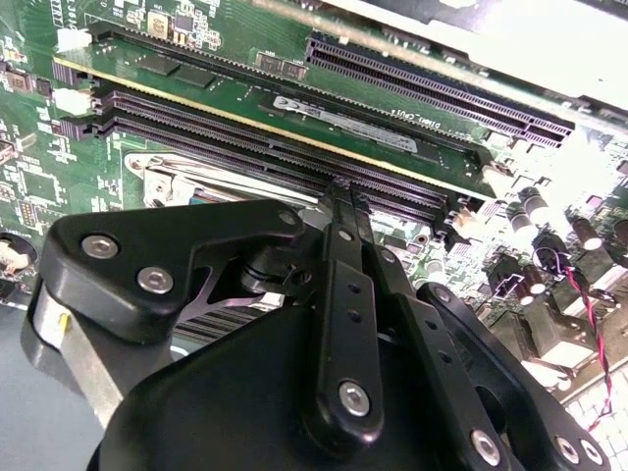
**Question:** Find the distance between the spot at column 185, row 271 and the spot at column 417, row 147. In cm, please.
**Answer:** approximately 8.6 cm

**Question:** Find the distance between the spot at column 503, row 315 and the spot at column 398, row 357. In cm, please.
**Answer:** approximately 13.0 cm

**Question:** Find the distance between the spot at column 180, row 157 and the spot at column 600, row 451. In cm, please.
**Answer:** approximately 15.7 cm

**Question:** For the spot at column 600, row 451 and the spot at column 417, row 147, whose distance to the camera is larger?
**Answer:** the spot at column 417, row 147

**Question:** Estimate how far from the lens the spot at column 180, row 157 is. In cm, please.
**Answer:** approximately 15.8 cm

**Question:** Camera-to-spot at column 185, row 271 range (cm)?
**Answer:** approximately 7.8 cm

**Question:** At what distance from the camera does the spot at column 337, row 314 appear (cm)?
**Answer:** approximately 7.9 cm

